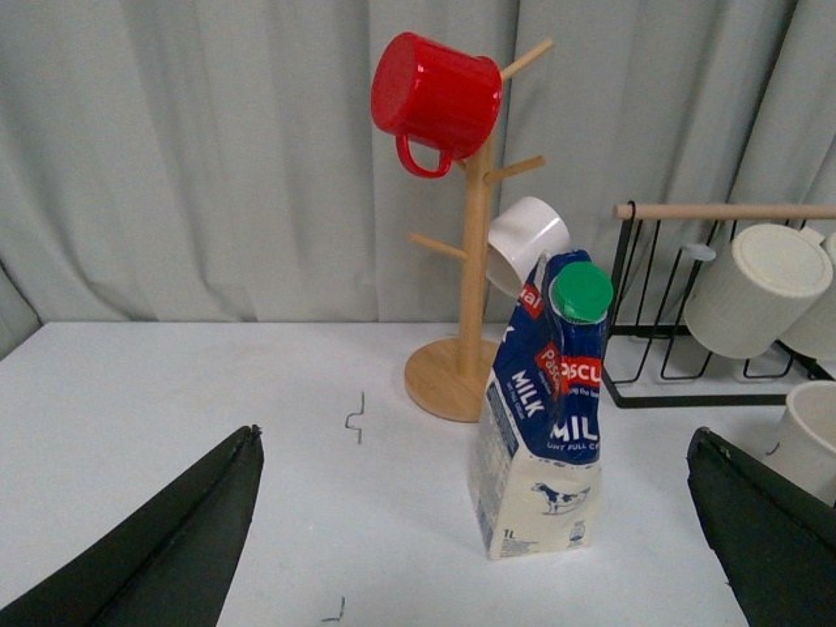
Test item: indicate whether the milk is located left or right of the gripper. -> right
